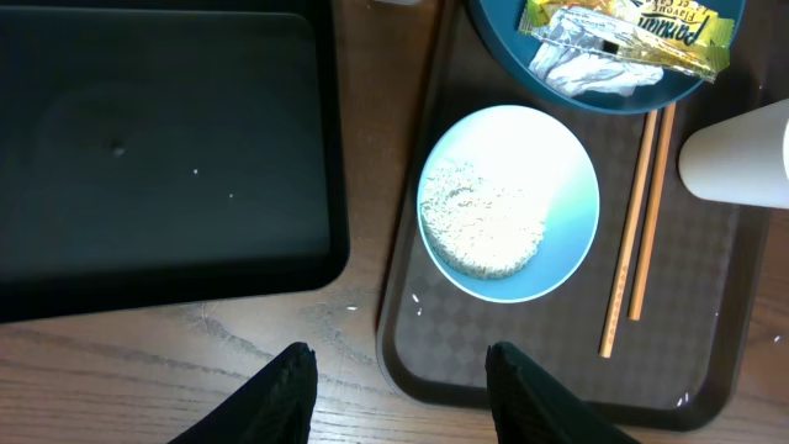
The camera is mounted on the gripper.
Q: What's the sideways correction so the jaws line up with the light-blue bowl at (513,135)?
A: right: 7.5 centimeters
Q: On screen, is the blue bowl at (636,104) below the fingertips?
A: no
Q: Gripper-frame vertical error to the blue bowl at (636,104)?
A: up: 2.6 centimeters
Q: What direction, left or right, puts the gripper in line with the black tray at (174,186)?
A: left
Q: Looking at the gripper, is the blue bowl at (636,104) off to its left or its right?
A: right
